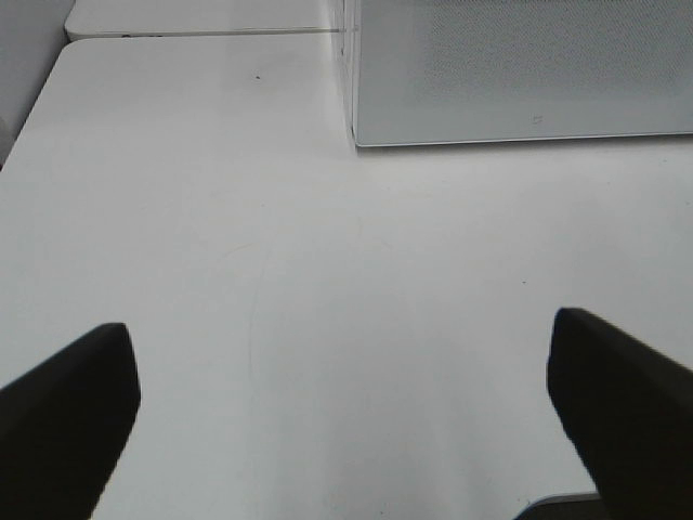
What's the left-right separation from the fingertips to the microwave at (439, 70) (cm)?
Answer: right: 9.0 cm
The microwave — how far ahead of the fingertips along the approach axis (cm)?
Answer: 39.6 cm
